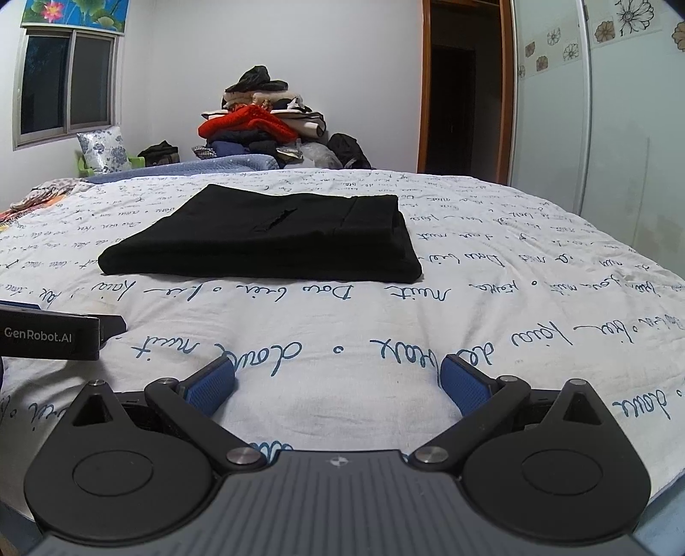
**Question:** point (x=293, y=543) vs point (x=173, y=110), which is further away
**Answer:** Point (x=173, y=110)

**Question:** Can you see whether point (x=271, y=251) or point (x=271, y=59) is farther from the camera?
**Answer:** Point (x=271, y=59)

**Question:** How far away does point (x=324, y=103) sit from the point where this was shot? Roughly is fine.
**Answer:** About 7 feet

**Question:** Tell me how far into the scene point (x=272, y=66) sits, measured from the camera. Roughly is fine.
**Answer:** About 7 feet

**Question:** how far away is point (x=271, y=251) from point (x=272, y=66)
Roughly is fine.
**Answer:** About 9 feet

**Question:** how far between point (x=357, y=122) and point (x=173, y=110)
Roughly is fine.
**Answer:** About 5 feet

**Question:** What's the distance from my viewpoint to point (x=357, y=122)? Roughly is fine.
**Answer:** About 8 feet

